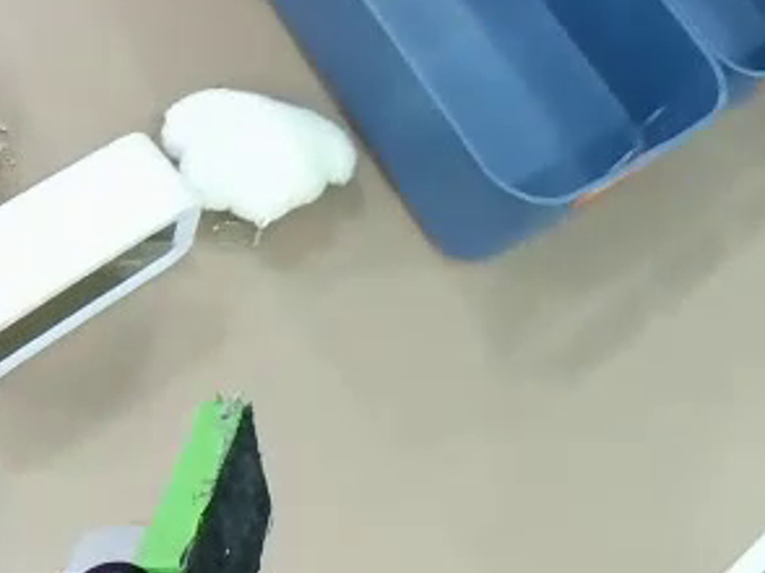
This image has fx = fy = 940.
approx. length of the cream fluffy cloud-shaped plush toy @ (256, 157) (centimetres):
10.5
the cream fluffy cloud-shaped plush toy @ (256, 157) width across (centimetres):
6.6
